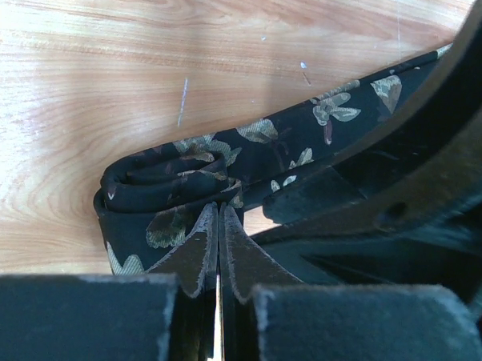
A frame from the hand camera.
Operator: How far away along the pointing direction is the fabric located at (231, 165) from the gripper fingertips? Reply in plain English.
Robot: The remaining forward travel before the fingers are even with the fabric is 2.9 cm.
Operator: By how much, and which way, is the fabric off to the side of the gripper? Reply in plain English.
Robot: The lateral shift required before the jaws line up with the fabric is 0.6 cm right.
